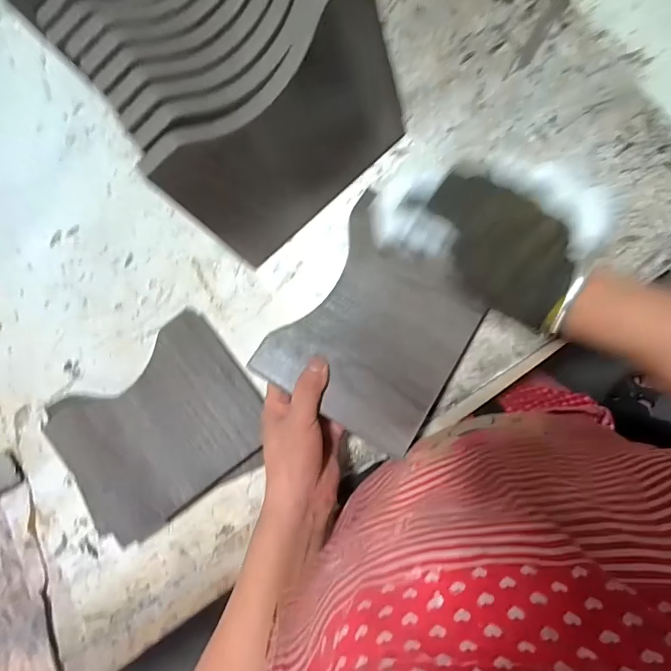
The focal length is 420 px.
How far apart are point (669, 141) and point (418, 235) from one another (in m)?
0.245

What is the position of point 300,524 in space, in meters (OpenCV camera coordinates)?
(-0.025, 0.137, 0.297)

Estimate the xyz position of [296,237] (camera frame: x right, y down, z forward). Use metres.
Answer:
(-0.037, -0.094, 0.424)

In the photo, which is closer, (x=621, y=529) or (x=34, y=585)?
(x=621, y=529)

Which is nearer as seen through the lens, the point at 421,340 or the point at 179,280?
the point at 421,340

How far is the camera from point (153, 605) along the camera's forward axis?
1.409ft

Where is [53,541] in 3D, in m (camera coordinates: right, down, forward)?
(-0.303, 0.224, 0.449)

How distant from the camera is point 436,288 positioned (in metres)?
0.359

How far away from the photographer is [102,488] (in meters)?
0.414

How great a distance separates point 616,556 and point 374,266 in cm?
26.4

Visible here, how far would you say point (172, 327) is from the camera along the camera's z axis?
1.310ft

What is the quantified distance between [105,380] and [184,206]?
0.233 meters

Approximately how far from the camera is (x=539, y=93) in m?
0.395

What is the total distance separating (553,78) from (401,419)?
34.1 cm

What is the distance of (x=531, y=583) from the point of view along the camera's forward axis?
14.5cm

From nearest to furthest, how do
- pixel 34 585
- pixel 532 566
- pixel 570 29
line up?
pixel 532 566
pixel 570 29
pixel 34 585

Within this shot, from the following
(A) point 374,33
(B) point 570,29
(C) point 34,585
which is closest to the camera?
(A) point 374,33

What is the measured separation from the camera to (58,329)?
457 millimetres

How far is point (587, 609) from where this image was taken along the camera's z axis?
13.5 centimetres

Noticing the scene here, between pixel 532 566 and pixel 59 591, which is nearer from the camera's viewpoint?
pixel 532 566

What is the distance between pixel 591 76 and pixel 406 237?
0.226 meters

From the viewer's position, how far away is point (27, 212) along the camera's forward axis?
47.3 cm

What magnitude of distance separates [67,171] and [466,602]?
1.740 ft
